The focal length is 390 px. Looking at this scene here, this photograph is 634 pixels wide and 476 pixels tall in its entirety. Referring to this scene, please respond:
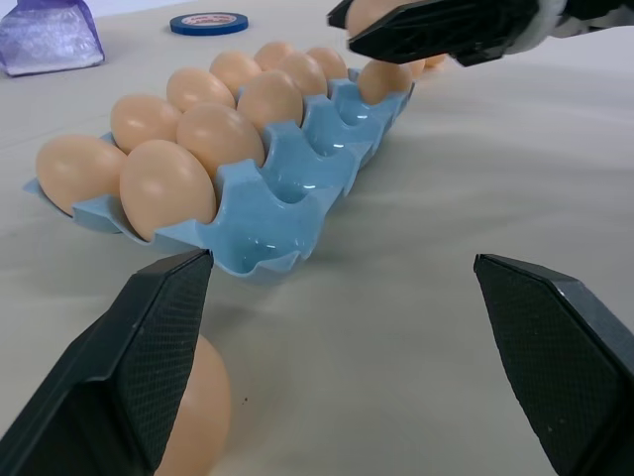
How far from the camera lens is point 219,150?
0.642 feet

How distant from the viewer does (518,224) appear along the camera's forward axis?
0.217 metres

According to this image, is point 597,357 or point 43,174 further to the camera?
point 43,174

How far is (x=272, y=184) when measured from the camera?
8.06 inches

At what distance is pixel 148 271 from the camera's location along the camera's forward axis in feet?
0.253

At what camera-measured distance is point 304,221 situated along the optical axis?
177mm

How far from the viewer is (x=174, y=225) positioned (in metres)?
0.154

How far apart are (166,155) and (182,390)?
12.1 cm

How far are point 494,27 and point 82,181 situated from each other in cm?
21.9

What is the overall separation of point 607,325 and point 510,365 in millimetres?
26

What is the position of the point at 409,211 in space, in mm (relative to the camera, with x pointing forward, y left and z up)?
(230, -55, 16)

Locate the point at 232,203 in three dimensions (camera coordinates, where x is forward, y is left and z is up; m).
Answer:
(0.178, 0.038, 0.016)

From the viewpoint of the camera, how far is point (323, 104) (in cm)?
25.3

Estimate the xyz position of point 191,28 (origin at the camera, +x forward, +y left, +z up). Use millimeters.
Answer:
(575, 186, 313)

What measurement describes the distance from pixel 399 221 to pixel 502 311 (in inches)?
5.33

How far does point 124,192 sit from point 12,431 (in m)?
0.137

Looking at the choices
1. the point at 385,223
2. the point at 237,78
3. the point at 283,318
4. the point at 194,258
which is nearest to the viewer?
the point at 194,258

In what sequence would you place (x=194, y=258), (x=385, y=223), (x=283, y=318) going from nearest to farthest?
1. (x=194, y=258)
2. (x=283, y=318)
3. (x=385, y=223)

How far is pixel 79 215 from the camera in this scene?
174 millimetres

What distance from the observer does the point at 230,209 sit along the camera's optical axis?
0.177 m

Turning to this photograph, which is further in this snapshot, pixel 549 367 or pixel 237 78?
pixel 237 78

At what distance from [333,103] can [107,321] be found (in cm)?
22.3
